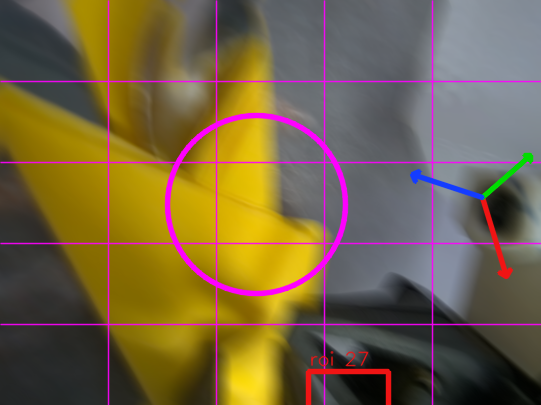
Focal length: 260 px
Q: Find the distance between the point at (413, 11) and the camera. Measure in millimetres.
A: 193 millimeters
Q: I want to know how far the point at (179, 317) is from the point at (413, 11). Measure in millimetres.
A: 228 millimeters
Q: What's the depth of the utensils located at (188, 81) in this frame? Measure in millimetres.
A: 69 millimeters
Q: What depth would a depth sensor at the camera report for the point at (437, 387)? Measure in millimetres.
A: 111 millimeters
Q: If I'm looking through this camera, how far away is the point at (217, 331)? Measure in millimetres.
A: 87 millimeters
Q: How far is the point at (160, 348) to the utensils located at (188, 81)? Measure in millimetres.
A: 72 millimeters
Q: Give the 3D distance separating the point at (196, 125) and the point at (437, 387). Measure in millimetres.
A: 131 millimeters
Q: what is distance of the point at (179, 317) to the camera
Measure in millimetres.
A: 76 millimeters
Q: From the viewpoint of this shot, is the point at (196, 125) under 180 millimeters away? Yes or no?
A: Yes
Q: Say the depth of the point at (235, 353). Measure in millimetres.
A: 93 millimeters
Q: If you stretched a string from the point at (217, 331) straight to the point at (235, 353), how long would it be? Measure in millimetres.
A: 13 millimeters
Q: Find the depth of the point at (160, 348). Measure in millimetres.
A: 74 millimeters
